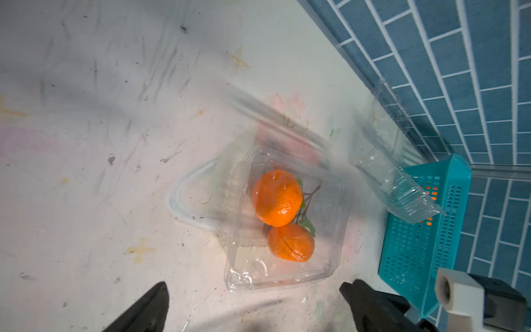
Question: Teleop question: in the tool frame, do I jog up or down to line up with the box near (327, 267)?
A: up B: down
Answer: B

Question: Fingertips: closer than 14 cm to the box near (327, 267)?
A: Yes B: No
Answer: B

